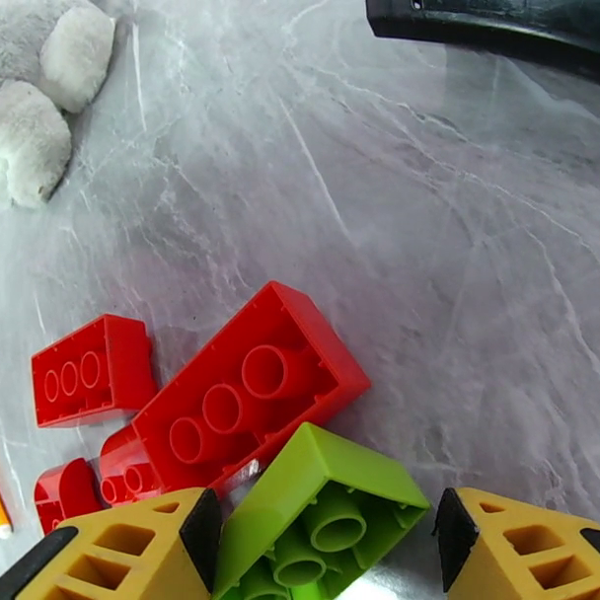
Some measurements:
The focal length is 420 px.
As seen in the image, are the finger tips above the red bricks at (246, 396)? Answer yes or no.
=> No.
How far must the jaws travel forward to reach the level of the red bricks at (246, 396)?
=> About 2.1 centimeters.
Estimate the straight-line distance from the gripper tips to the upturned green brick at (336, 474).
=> About 2.2 centimeters.
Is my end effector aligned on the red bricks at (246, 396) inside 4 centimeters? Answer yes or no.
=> Yes.
